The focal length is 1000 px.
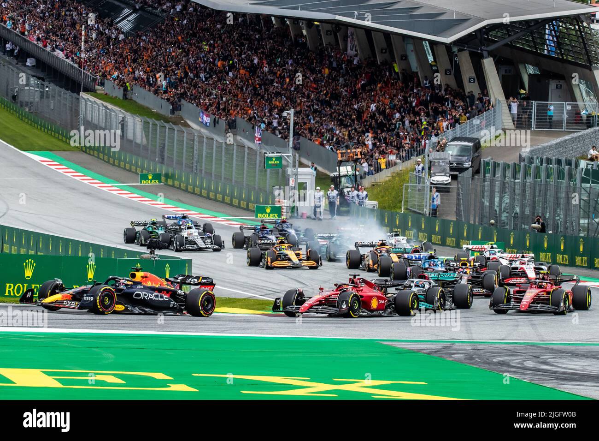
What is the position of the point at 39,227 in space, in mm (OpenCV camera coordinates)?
(-9719, 250, 37281)

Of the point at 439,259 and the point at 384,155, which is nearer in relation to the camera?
the point at 439,259

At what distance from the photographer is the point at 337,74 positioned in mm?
56750

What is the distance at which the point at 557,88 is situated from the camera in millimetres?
52438

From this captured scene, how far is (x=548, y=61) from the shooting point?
5206 centimetres

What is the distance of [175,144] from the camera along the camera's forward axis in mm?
48250

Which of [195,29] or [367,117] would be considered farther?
[195,29]

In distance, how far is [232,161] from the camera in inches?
1801

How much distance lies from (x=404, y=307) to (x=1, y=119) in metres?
44.3

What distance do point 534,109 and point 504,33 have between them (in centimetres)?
450

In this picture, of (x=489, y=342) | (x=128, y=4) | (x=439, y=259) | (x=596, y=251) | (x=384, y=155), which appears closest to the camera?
(x=489, y=342)

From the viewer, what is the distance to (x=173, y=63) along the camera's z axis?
211 ft

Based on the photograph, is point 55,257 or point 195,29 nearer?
point 55,257

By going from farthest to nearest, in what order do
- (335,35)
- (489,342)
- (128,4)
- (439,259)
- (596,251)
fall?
(128,4), (335,35), (596,251), (439,259), (489,342)

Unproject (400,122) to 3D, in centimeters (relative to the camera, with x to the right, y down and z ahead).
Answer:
(500, -488, 4944)

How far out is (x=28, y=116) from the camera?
5962 cm

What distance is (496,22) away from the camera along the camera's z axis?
47.8 metres

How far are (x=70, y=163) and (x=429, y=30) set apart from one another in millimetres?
19925

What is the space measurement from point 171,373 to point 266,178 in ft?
106

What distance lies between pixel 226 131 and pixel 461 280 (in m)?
33.7

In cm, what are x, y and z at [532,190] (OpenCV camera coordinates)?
(830, -106, 3550)

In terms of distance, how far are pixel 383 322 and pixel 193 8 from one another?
2182 inches
